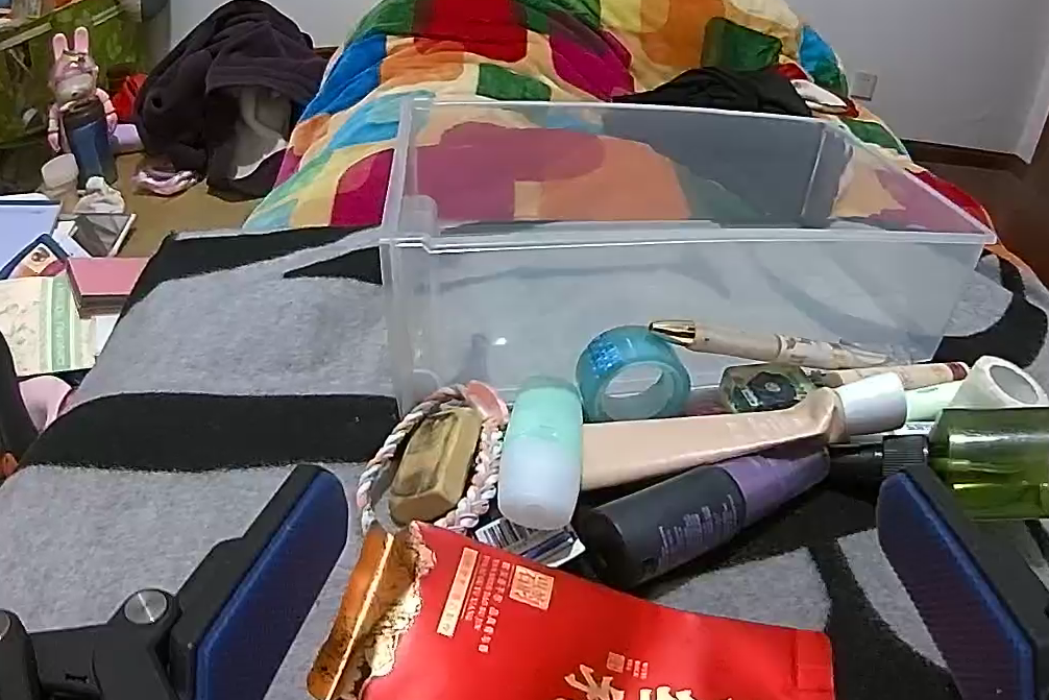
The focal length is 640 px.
Of the dark purple bottle and the red foil tea packet, the one farther from the camera is the dark purple bottle.
Measured point to point, the dark purple bottle near [699, 517] and the mint tube near [546, 449] are 1.9 in apart.
The estimated distance from the blue tape roll near [630, 370] to the red foil tea packet near [581, 669] is 4.2 in.
